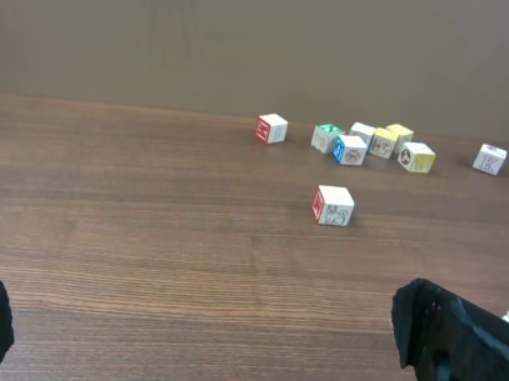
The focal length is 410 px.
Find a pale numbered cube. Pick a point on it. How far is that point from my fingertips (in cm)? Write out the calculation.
Where the fingertips would meet: at (205, 300), depth ≈ 9.5 cm
Pale numbered cube: at (272, 124), depth ≈ 56.4 cm
Forward = object depth - fingertip depth = 56.4 - 9.5 = 46.9 cm
Right of the fingertips ≈ 8.7 cm
Down from the fingertips ≈ -8.0 cm
Total distance = √(forward² + right² + down²) = √(46.9² + 8.7² + (-8.0)²) = 48.4 cm
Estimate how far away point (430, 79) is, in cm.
62.6
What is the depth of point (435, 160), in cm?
60.1
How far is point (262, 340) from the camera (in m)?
0.294
